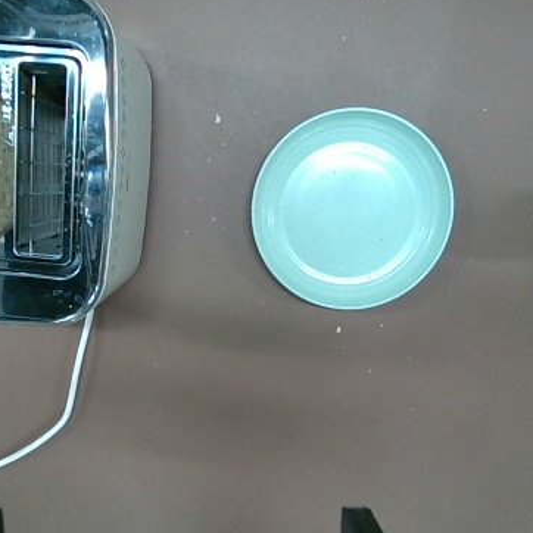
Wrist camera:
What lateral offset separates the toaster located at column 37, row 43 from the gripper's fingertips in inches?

left: 4.4 inches

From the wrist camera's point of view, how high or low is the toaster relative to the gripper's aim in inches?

up: 8.7 inches

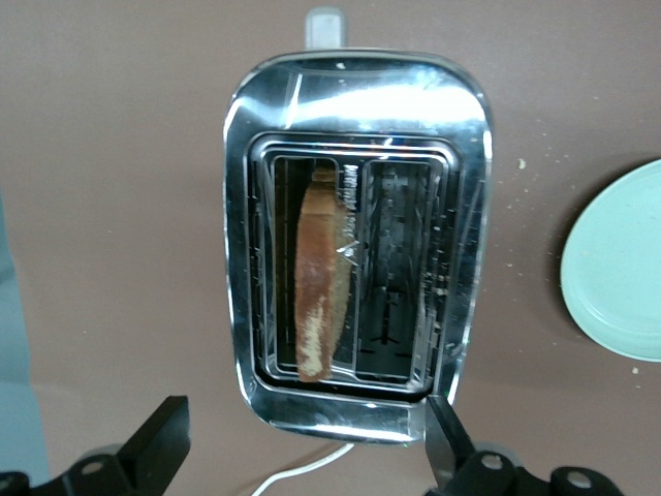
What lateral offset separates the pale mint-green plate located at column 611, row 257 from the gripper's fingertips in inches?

right: 10.9 inches

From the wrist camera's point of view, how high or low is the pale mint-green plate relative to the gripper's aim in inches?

up: 1.5 inches

